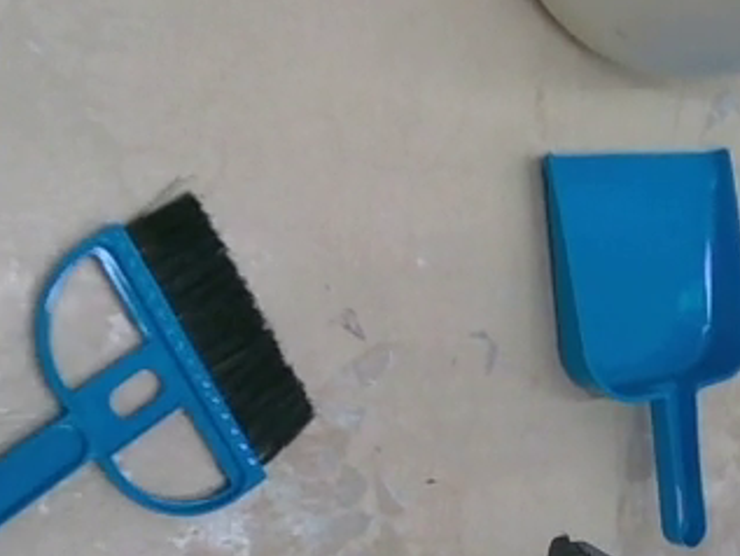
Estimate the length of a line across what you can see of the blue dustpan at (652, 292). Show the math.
Physical size ~ 18.1 cm
Endpoints: (641, 155), (674, 541)
Size in the image = sqrt((674 - 641)**2 + (541 - 155)**2) = 387 px
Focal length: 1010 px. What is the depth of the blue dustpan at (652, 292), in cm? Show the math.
Distance from the camera = focal length * physical size / size in the image = 1010 * 18.1 / 387 = 47.2 cm
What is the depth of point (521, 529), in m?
0.449
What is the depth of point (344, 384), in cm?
39.6
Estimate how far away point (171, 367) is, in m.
0.354
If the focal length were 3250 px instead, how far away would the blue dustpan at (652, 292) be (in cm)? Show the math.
Distance from the camera = focal length * physical size / size in the image = 3250 * 18.1 / 387 = 152.0 cm
